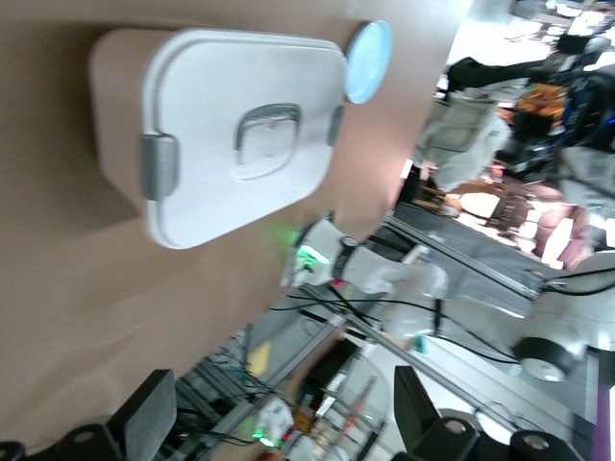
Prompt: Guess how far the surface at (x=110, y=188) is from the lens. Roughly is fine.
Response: Estimated at 50 cm.

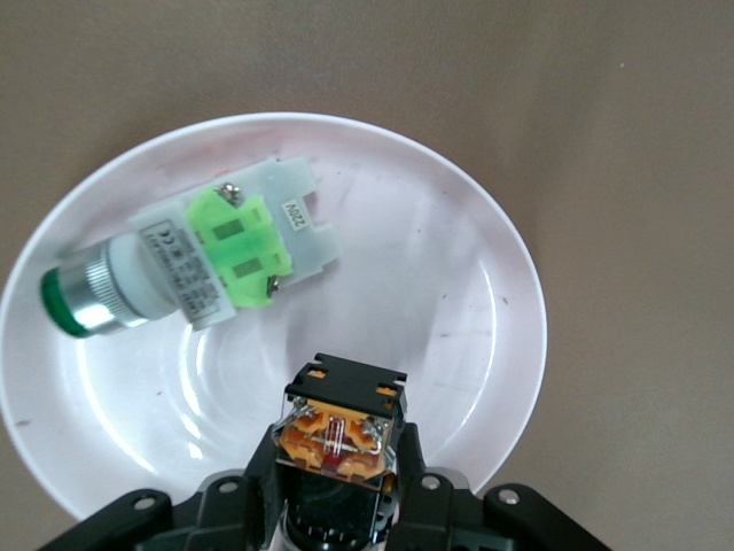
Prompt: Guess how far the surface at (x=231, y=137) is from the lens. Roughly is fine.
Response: Estimated at 12 cm.

